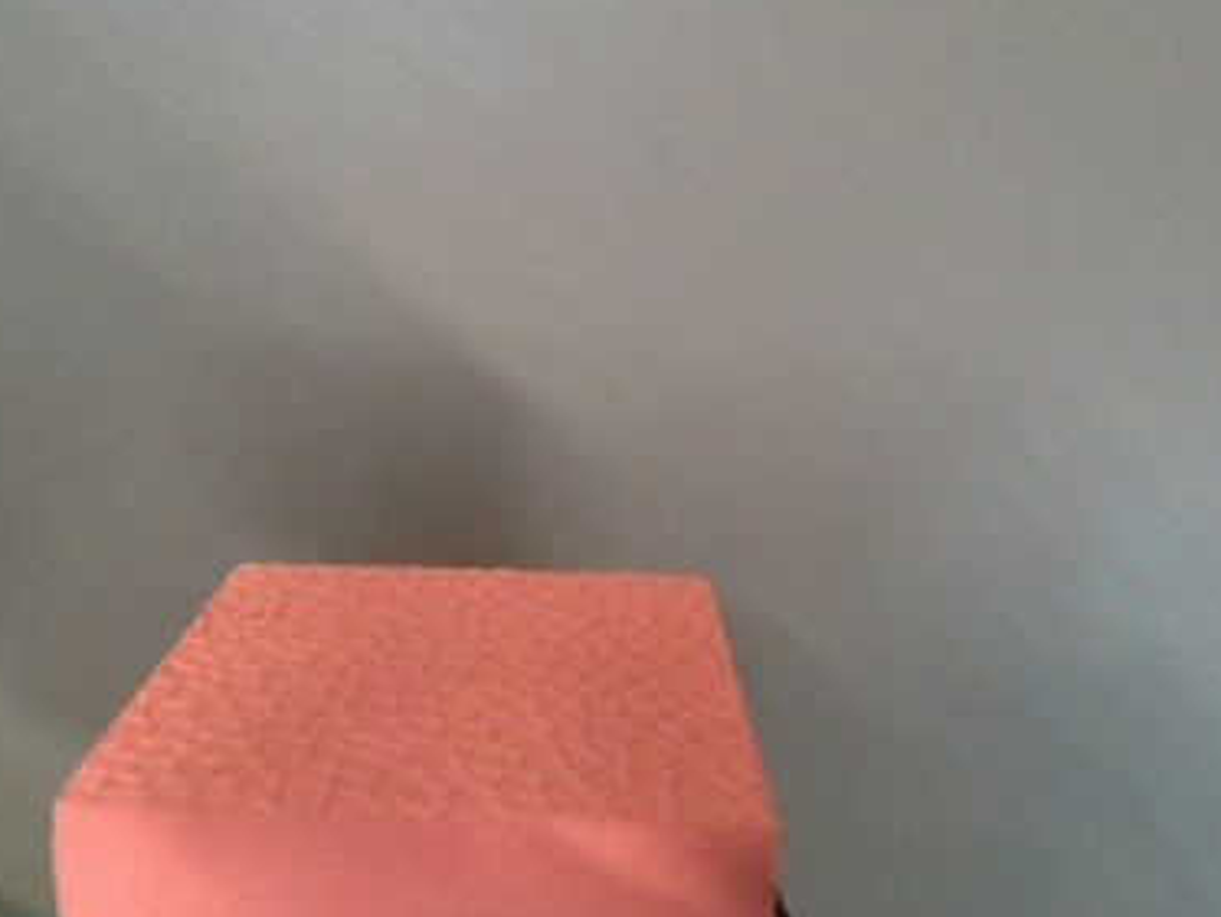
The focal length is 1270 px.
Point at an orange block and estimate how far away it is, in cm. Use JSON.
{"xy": [420, 846], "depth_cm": 10.1}
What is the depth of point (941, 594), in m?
0.195
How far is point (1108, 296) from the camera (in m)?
0.187
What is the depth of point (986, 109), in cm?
18.3
